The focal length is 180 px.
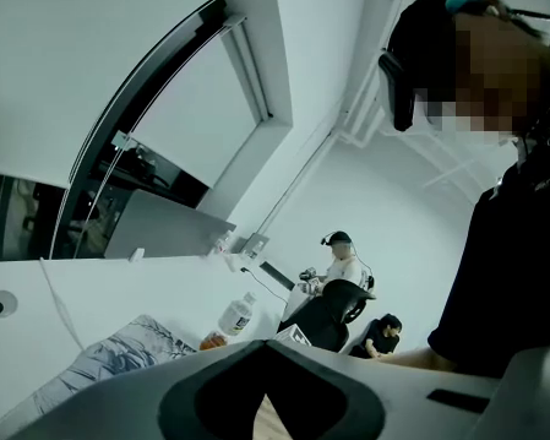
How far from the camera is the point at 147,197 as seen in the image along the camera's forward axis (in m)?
0.46

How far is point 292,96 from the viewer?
976 millimetres

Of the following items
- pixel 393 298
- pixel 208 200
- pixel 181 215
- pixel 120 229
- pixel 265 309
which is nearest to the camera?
pixel 120 229

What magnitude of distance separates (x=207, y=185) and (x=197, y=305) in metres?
0.81

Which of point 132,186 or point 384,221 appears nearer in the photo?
point 132,186

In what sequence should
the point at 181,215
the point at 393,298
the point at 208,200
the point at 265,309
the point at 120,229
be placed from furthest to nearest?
1. the point at 393,298
2. the point at 208,200
3. the point at 265,309
4. the point at 181,215
5. the point at 120,229

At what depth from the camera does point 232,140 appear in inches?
43.31

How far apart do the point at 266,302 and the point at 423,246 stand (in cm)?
240.0

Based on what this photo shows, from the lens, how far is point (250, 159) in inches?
48.01

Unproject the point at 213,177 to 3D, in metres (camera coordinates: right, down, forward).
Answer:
(-0.388, -0.283, 1.158)

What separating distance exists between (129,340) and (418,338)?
3.34 meters

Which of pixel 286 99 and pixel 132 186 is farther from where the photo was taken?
pixel 286 99

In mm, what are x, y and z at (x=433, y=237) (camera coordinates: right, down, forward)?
(2205, 156, 2172)

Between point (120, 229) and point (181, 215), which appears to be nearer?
point (120, 229)

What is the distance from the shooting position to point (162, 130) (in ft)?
2.14

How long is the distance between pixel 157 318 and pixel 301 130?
1500mm

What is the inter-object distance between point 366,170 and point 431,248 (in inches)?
55.07

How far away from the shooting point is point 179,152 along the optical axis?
80.0 centimetres

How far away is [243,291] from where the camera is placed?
3.031 feet

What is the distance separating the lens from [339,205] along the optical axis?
91.57 inches

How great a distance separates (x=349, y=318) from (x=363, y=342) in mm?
2141

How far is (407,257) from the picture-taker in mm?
2179

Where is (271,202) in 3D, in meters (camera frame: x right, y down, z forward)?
(-0.038, -0.181, 1.951)
